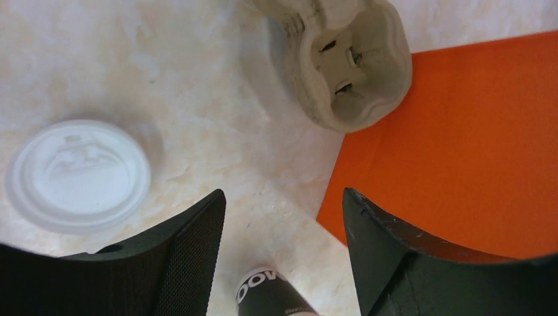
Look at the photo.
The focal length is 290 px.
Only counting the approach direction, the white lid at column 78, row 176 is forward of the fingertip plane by 5 cm.
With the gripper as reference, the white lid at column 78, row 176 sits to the left.
